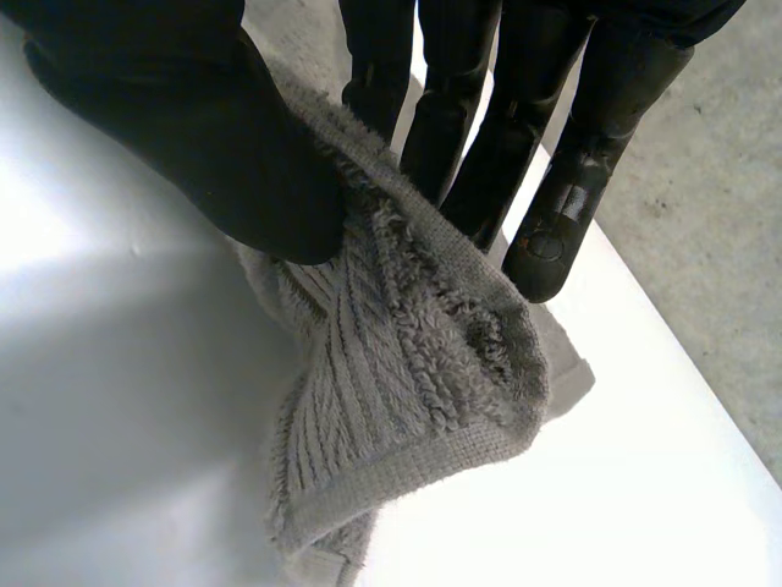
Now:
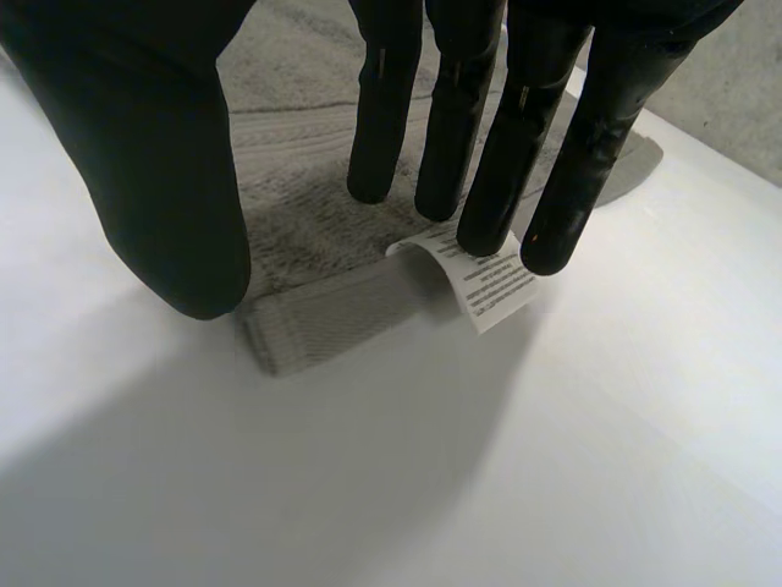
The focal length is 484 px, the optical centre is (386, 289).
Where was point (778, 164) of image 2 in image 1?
[750, 415]
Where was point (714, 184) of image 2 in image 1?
[693, 416]
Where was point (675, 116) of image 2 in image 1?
[683, 335]
